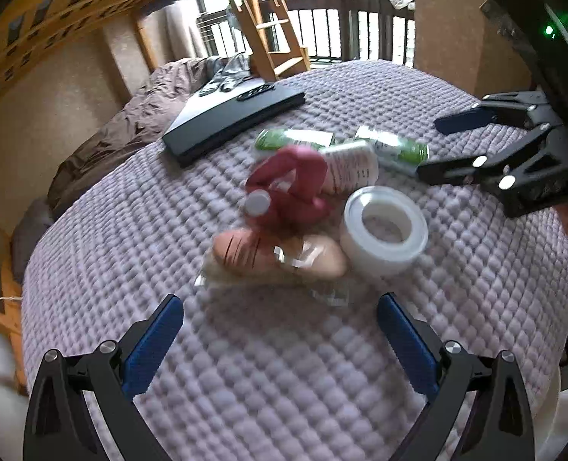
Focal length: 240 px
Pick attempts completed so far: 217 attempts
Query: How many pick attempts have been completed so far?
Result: 217 attempts
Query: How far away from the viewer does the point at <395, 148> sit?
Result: Around 15.5 centimetres
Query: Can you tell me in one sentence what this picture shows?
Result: A gripper reaches toward a small pile of assorted objects on a pale quilted bedspread, with another black gripper at the right edge.
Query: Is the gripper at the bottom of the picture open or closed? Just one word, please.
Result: Open
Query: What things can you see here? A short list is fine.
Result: Red looped object, white ring, clear-wrapped orange-brown item, green and white cylinders, black box, quilted bedspread, wooden ladder, grippers
